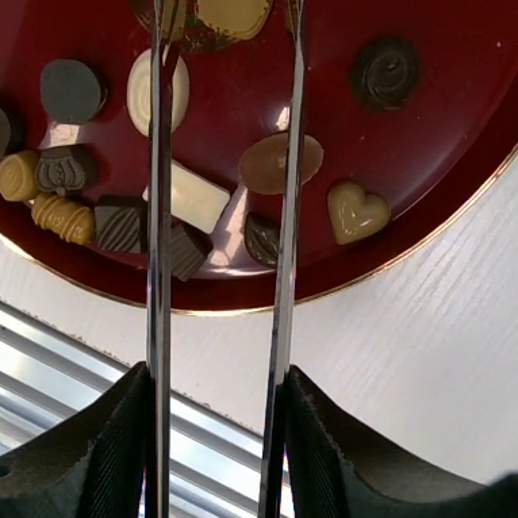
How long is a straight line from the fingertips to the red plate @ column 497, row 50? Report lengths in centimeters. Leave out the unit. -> 18.1
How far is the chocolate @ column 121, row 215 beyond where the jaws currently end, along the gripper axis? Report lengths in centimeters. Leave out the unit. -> 11.3
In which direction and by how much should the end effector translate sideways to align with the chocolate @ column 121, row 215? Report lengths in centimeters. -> left by 4.7
